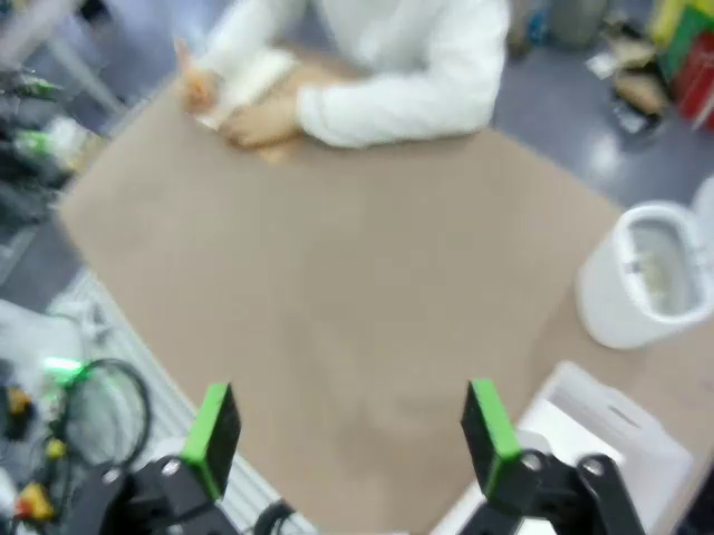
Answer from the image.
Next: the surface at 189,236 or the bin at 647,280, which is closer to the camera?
the bin at 647,280

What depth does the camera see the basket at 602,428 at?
40.9 cm

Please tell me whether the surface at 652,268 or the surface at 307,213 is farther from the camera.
the surface at 307,213

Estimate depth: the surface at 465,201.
54.3 cm

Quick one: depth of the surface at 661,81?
153.7 cm

